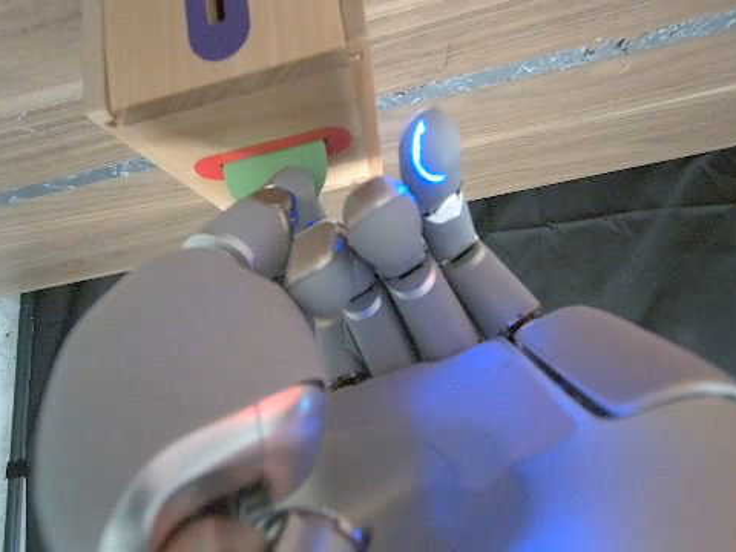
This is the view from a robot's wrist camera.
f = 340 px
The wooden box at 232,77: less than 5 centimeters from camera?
No.
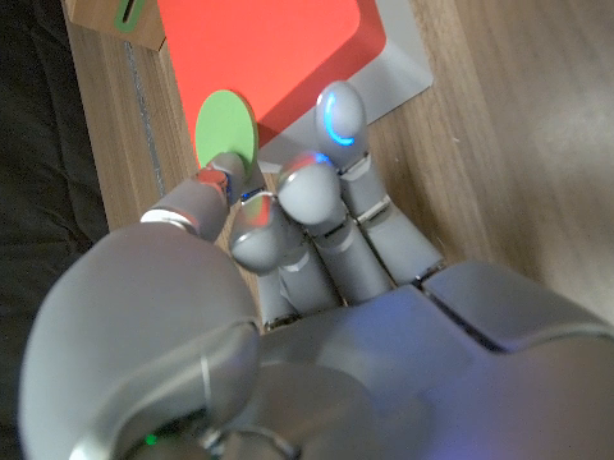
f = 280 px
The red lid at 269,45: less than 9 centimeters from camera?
No.
